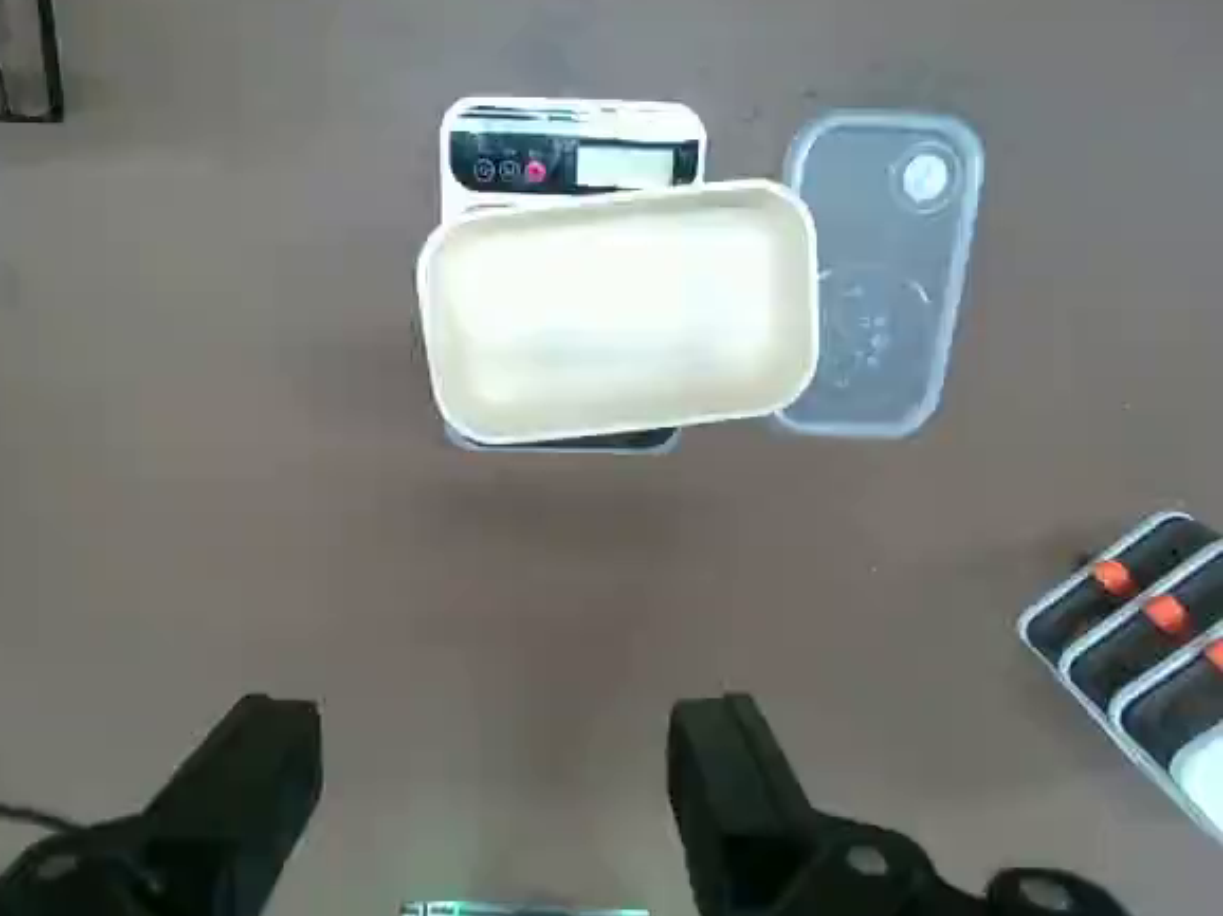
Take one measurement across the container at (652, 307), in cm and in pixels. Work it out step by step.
Actual size ≈ 19.8 cm
Opposite edges: (423, 337), (816, 290)
Apparent size = √((816 − 423)² + (337 − 290)²) = 396 px
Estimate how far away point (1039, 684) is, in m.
0.580
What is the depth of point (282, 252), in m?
0.491
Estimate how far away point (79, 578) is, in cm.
55.8
